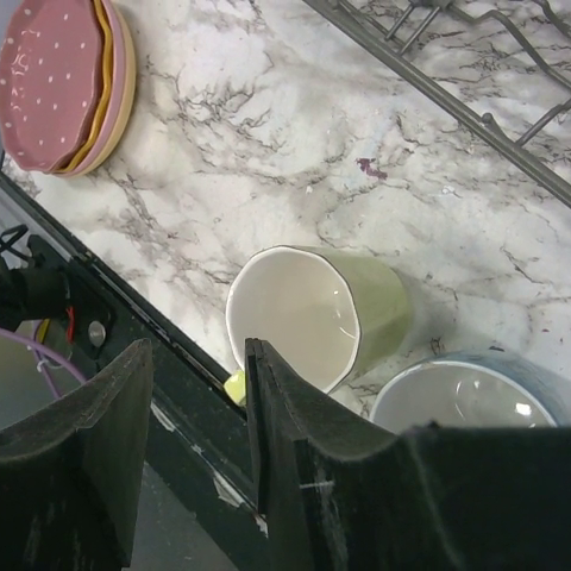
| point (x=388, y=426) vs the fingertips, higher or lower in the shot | lower |
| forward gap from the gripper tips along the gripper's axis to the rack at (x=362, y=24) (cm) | 27.6 |
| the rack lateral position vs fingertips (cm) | 11.0 to the right |
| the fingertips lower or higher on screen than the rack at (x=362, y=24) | lower |
